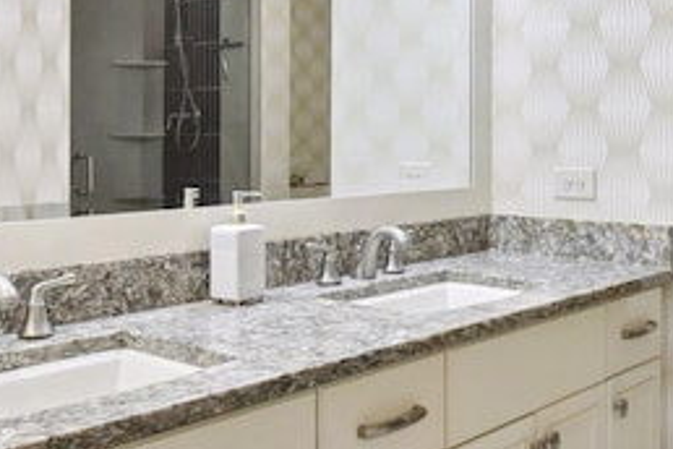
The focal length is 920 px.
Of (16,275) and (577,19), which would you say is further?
(577,19)

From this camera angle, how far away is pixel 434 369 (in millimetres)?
1583

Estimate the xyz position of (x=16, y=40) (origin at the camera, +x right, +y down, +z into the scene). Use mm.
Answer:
(-555, -330, 1714)

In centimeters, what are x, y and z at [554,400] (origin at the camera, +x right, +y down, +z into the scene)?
(44, 36, 185)

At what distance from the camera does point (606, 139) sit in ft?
7.53

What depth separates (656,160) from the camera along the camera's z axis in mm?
2195

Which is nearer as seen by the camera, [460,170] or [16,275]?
[16,275]

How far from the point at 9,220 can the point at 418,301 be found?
91 centimetres

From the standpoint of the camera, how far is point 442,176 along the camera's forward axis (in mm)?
2500

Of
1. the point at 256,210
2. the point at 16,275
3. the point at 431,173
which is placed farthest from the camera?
the point at 431,173

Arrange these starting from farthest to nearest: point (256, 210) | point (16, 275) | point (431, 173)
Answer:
point (431, 173), point (256, 210), point (16, 275)

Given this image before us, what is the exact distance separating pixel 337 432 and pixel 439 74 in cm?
133

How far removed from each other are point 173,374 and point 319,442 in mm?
284

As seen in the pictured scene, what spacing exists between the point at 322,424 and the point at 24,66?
2.79ft

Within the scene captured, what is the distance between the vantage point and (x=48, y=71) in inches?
69.0

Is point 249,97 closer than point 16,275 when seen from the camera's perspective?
No

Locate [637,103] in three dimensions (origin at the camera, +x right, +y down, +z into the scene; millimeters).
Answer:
(759, -305, 2220)

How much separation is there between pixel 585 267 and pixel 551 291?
1.19 feet

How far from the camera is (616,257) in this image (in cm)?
228

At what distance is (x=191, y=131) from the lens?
196cm

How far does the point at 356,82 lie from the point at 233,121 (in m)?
0.43

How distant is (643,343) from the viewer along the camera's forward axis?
6.90 feet

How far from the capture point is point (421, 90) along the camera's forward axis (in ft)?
8.11
